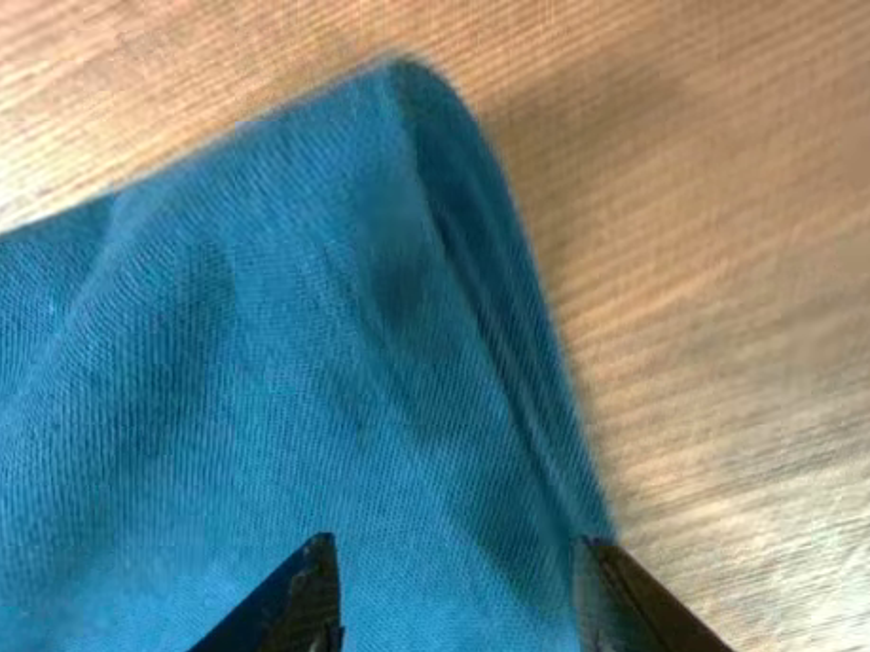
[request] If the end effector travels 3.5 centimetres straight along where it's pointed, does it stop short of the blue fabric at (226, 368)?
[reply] Yes.
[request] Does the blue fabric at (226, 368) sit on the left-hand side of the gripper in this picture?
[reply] Yes.
